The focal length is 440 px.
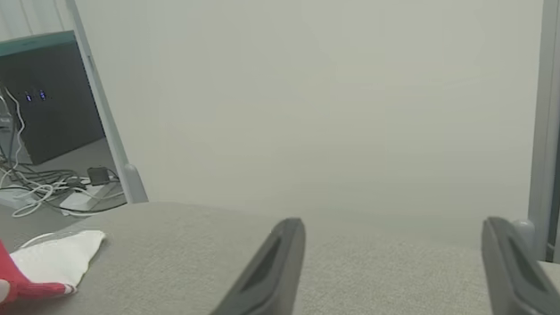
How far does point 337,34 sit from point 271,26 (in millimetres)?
133

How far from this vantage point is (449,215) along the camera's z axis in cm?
73.5

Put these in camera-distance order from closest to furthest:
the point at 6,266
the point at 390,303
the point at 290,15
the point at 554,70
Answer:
the point at 390,303
the point at 6,266
the point at 554,70
the point at 290,15

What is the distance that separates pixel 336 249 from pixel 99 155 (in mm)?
2066

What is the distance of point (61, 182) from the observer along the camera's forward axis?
187.5cm

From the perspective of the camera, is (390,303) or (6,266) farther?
(6,266)

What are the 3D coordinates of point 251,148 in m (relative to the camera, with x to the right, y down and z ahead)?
(-0.059, -0.017, 0.970)

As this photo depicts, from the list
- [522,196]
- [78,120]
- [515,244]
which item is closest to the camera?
[515,244]

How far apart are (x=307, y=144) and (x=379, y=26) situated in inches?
10.77

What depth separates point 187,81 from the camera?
3.294ft

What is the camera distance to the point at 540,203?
632mm

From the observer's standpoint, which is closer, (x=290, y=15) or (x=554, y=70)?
(x=554, y=70)

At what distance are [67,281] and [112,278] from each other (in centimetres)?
4.0

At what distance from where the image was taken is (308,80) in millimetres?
818

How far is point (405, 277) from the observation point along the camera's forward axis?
377mm

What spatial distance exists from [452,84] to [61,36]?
2158 mm

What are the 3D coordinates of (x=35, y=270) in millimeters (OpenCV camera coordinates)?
(-230, 110, 472)

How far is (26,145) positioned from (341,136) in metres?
1.839

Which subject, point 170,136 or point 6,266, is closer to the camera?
point 6,266

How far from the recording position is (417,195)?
0.763 meters

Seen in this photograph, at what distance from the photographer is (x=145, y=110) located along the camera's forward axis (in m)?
1.125

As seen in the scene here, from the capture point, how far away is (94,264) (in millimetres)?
503

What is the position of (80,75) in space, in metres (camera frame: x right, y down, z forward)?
(-0.952, -0.392, 2.453)
